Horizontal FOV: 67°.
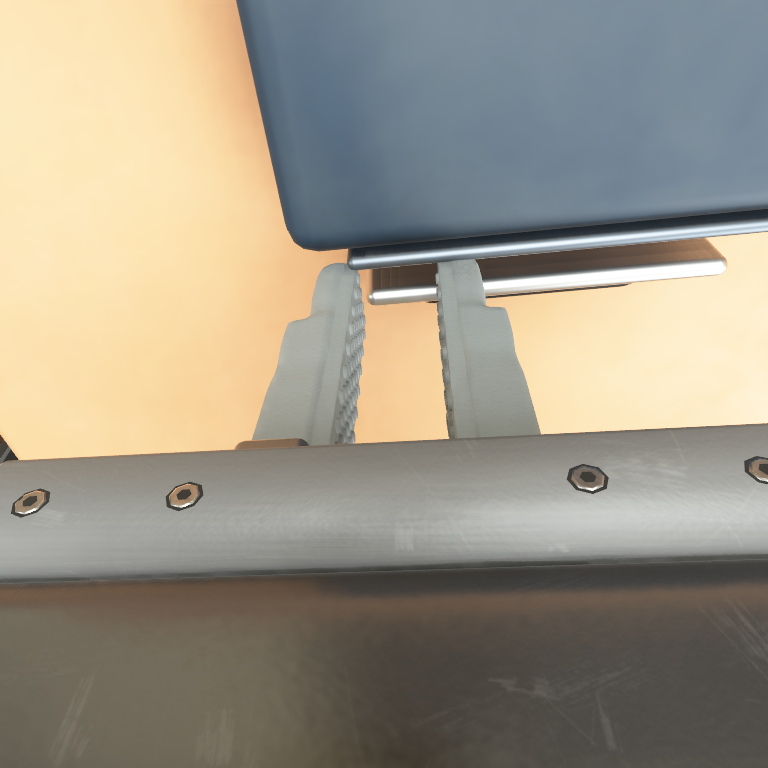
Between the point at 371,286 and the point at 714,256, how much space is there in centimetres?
9.9

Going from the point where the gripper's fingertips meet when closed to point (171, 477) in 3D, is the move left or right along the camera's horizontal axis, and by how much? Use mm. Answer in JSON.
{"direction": "left", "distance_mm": 33}

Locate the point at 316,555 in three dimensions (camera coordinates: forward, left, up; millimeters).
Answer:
(65, 8, -19)

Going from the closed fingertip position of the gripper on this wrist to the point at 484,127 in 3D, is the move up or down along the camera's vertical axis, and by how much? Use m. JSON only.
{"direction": "up", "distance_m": 0.031}

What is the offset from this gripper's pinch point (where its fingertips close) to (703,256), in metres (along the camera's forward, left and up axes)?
(0.005, -0.087, 0.011)

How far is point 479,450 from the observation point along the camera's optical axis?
7.6 centimetres

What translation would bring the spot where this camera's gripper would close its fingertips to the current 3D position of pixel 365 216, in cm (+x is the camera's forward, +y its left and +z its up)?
(-2.0, 0.9, 1.5)

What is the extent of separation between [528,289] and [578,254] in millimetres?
20

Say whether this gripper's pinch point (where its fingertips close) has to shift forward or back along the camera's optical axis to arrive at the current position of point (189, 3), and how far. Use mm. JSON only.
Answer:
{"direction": "forward", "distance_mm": 27}

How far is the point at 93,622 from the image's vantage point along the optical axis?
0.06 meters

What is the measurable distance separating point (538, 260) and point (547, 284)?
10 millimetres

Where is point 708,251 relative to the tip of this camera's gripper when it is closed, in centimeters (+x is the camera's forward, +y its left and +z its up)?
(0.7, -9.0, 1.3)

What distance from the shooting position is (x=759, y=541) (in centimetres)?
6.2

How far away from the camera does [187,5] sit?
0.19 m

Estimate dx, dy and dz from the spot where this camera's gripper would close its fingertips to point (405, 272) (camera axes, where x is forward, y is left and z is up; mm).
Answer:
(15, -2, 8)

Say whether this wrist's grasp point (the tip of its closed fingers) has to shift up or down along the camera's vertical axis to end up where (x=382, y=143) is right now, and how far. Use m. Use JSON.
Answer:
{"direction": "up", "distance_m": 0.028}

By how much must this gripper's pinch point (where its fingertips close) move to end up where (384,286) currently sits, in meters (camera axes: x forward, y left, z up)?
(0.010, 0.004, 0.003)

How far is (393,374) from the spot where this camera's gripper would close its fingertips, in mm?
129

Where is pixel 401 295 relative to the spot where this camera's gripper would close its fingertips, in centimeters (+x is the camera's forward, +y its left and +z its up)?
(0.9, -0.1, 0.0)

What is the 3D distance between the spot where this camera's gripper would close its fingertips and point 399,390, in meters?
0.14
